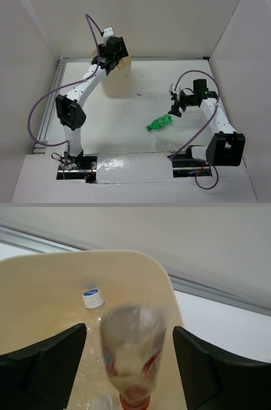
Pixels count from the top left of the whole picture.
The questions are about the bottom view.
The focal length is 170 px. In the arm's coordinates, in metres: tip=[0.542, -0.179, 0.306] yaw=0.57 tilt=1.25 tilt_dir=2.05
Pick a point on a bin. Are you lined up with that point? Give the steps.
Bin: pixel (140, 257)
Going straight down, the gripper lands at: (102, 355)
Gap right in the image: about 0.017 m
Gap up in the image: about 0.099 m
Image right, in the arm's axes = (cos(yaw), sin(yaw)) = (cos(0.57), sin(0.57)) = (0.842, 0.540)
Image up, in the arm's axes = (-sin(yaw), cos(yaw)) = (-0.540, 0.842)
Move = gap right * image right + gap up * image up = 0.017 * (0.842, 0.540) + 0.099 * (-0.540, 0.842) = (-0.039, 0.093) m
Goal = tip + move = (0.542, -0.179) + (-0.039, 0.093) = (0.503, -0.086) m
Length of the move = sqrt((-0.039)^2 + 0.093^2) = 0.101 m
Lined up (within 0.02 m)? 0.101 >= 0.02, so no
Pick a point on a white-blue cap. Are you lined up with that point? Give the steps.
White-blue cap: pixel (92, 301)
Going straight down, the gripper lands at: (102, 355)
Gap right in the image: about -0.036 m
Gap up in the image: about 0.067 m
Image right, in the arm's axes = (cos(yaw), sin(yaw)) = (cos(0.57), sin(0.57)) = (0.842, 0.540)
Image up, in the arm's axes = (-sin(yaw), cos(yaw)) = (-0.540, 0.842)
Move = gap right * image right + gap up * image up = -0.036 * (0.842, 0.540) + 0.067 * (-0.540, 0.842) = (-0.066, 0.037) m
Goal = tip + move = (0.542, -0.179) + (-0.066, 0.037) = (0.476, -0.142) m
Length of the move = sqrt((-0.066)^2 + 0.037^2) = 0.076 m
Lined up (within 0.02 m)? 0.076 >= 0.02, so no
